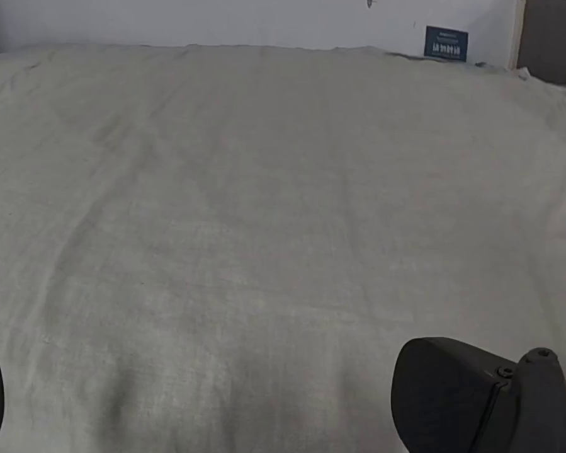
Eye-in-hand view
The spot at pixel (469,324) is at a depth of 9.3 inches.
The spot at pixel (210,450) is at a depth of 6.2 inches.
The spot at pixel (285,108) is at a depth of 20.6 inches.
The spot at pixel (203,373) is at a depth of 7.5 inches.
The spot at pixel (353,310) is at a depth of 9.4 inches.
The spot at pixel (12,146) is at a depth of 14.1 inches.
